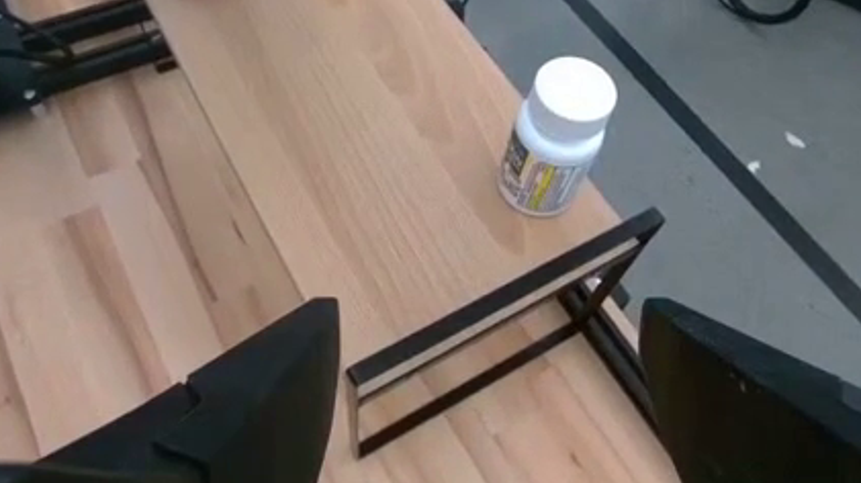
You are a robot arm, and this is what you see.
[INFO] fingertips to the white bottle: 26 cm
